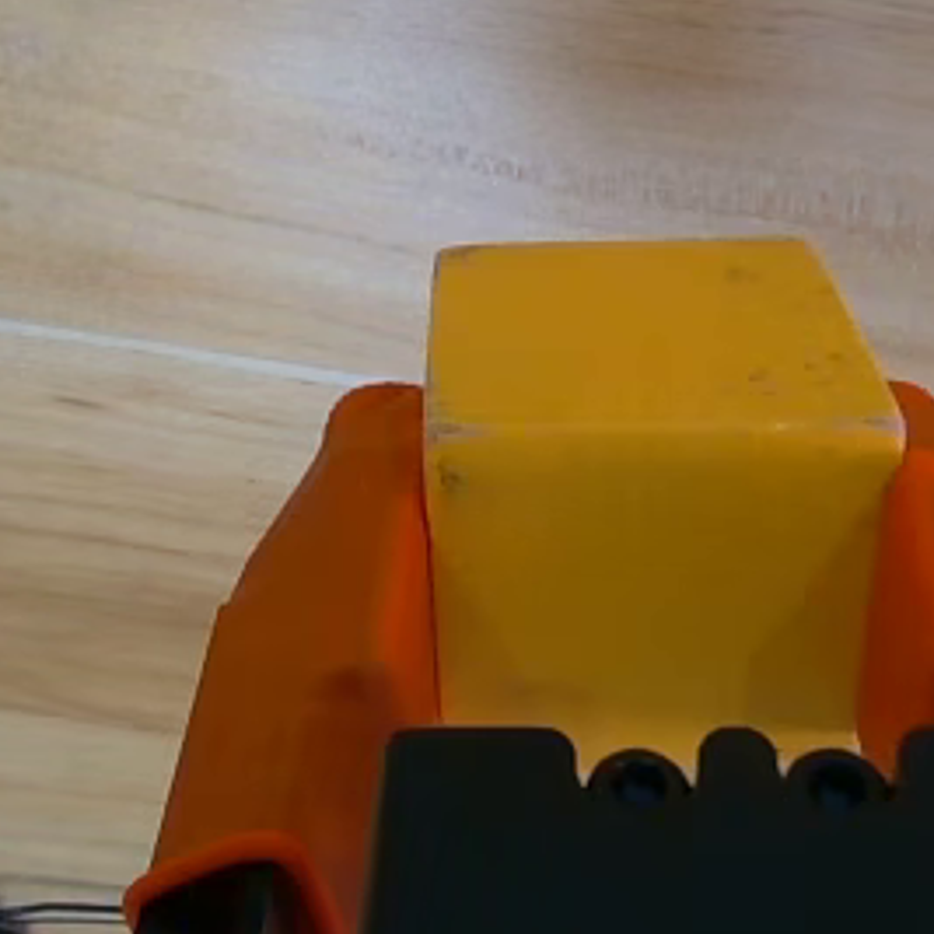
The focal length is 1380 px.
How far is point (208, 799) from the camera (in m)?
0.09
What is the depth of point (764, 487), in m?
0.12
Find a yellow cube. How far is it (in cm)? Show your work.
Pixel: (662, 421)
Opposite edges: (428, 507), (879, 497)
Span in the image = √((879 - 428)² + (507 - 497)²) = 451 px
Real span ≈ 4.1 cm
Depth = focal length × real span / span in the image = 1380 × 4.1 / 451 = 12.5 cm
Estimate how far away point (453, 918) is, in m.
0.07
